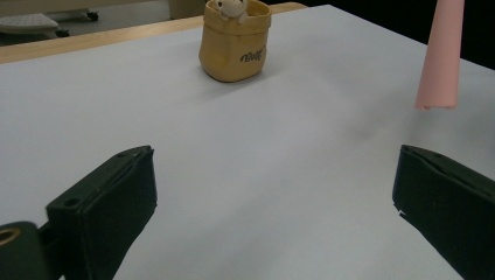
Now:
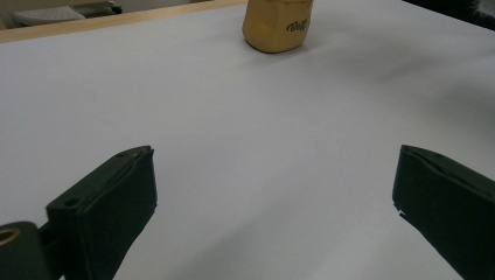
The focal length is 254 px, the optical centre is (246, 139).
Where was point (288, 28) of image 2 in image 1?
[243, 59]
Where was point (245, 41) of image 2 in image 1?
[203, 69]
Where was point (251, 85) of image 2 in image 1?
[202, 120]
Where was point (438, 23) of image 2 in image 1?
[397, 44]
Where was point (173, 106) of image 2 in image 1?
[118, 147]
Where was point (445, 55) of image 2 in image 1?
[399, 79]
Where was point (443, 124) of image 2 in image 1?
[387, 156]
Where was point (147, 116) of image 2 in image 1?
[90, 159]
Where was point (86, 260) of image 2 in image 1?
on the gripper
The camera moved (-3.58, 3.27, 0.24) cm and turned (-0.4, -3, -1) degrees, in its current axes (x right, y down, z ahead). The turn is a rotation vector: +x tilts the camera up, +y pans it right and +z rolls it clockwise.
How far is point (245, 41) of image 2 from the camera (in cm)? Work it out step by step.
Match in image 1: (203, 69)
Lens distortion: small
Without the rotation = (203, 69) rotated by (0.4, 3, 1) degrees = (218, 67)
Parallax in x = 218 − 245 = -27 px
Pixels from centre = 218 − 246 = -28 px
Depth = (focal length × move right − pixels from centre × move ahead) ÷ parallax = (254 × (-3.58) − (-28) × 0.24) ÷ (-27) = (-909.32 − (-6.72)) ÷ (-27) = -902.6 ÷ (-27) = 33.4 cm
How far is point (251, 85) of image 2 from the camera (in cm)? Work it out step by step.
Match in image 1: (202, 120)
Lens distortion: small
Without the rotation = (202, 120) rotated by (0.4, 3, 1) degrees = (216, 118)
Parallax in x = 216 − 251 = -35 px
Pixels from centre = 216 − 246 = -30 px
Depth = (focal length × move right − pixels from centre × move ahead) ÷ parallax = (254 × (-3.58) − (-30) × 0.24) ÷ (-35) = (-909.32 − (-7.2)) ÷ (-35) = -902.12 ÷ (-35) = 25.8 cm
